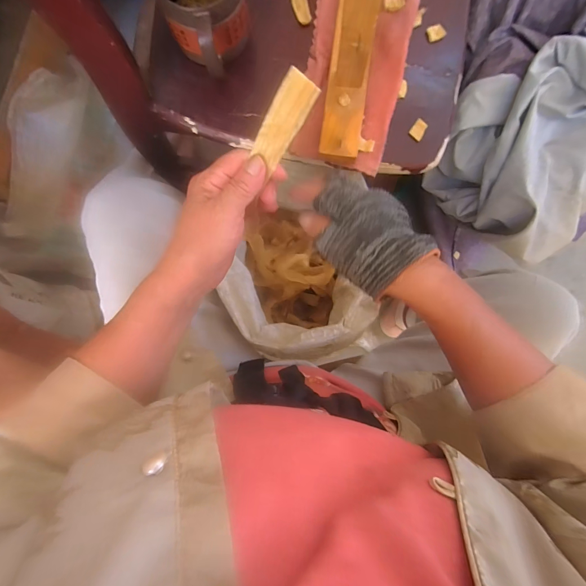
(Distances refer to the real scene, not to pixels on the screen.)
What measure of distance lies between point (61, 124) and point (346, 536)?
0.77 meters

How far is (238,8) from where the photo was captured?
1.163ft

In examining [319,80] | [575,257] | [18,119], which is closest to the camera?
[319,80]

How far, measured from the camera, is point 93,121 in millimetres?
669

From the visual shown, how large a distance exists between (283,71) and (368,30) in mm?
143

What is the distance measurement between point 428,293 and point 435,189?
17.51 inches

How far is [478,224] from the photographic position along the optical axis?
22.70 inches

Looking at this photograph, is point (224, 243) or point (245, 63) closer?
point (224, 243)

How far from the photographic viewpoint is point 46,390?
9.85 inches

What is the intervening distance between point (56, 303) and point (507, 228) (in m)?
0.89

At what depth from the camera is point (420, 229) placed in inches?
32.14

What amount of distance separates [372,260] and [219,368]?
227 millimetres

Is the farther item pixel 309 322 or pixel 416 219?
pixel 416 219

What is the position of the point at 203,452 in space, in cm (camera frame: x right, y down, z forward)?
(-4.7, 8.4, 16.9)

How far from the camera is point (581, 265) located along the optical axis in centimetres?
110.2

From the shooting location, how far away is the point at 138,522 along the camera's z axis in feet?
0.45

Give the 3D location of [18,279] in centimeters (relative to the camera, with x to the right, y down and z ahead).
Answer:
(-56.8, -2.7, 66.9)

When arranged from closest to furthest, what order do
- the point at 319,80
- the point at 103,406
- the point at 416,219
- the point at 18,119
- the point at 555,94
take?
the point at 103,406
the point at 319,80
the point at 555,94
the point at 18,119
the point at 416,219

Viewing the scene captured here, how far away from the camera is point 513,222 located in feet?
1.75

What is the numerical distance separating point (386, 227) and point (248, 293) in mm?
241

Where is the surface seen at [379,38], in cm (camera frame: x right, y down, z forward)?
(10.6, -31.2, 39.6)

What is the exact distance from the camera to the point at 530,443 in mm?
245

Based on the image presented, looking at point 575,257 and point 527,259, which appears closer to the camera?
point 527,259
